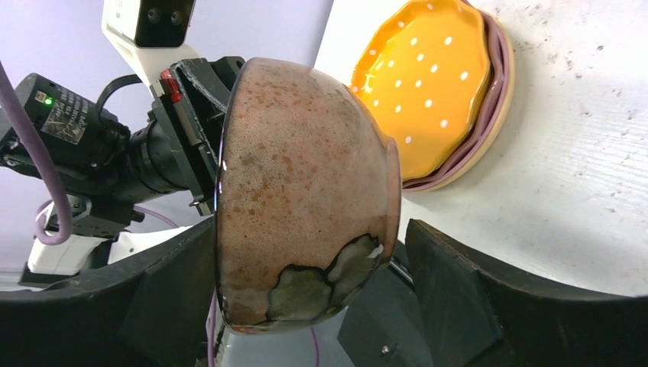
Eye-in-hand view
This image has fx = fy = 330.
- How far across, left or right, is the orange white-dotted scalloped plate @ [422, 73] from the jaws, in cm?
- right 10.5 cm
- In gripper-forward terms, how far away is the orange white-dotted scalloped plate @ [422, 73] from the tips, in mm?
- about 218 mm
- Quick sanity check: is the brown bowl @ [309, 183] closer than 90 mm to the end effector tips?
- yes
